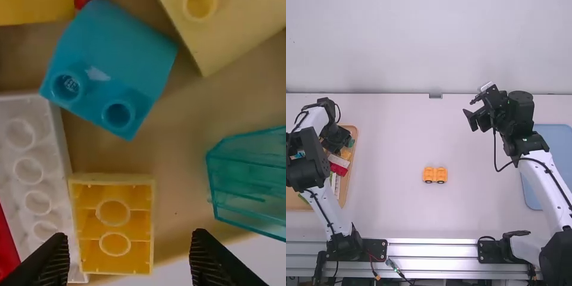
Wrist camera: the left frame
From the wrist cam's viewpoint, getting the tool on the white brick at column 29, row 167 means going up.
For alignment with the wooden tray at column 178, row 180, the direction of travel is right.
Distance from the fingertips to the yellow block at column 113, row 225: 19 millimetres.
